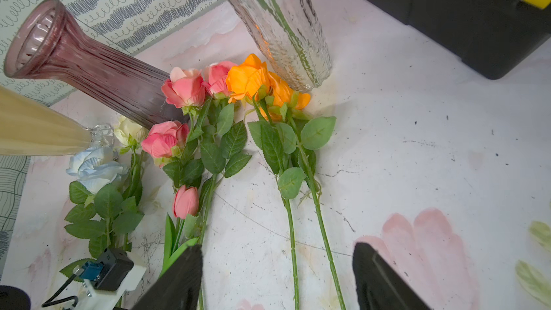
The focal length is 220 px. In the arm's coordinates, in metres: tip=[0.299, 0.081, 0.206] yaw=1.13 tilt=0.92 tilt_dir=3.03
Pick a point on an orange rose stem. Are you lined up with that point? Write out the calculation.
Orange rose stem: at (305, 160)
Going straight down, the gripper lands at: (340, 238)
Gap right in the image ≈ -0.027 m
Gap up in the image ≈ 0.080 m
Image right, in the arm's axes = (cos(yaw), sin(yaw)) = (cos(1.13), sin(1.13)) = (0.427, 0.904)
Image up, in the arm's axes = (-sin(yaw), cos(yaw)) = (-0.904, 0.427)
Move = gap right × image right + gap up × image up = -0.027 × (0.427, 0.904) + 0.080 × (-0.904, 0.427) = (-0.084, 0.010) m
Goal = tip + move = (0.299, 0.081) + (-0.084, 0.010) = (0.215, 0.091) m
Distance to move = √((-0.084)² + 0.010²) = 0.085 m
Lined up (within 0.02 m)? 0.085 ≥ 0.02, so no
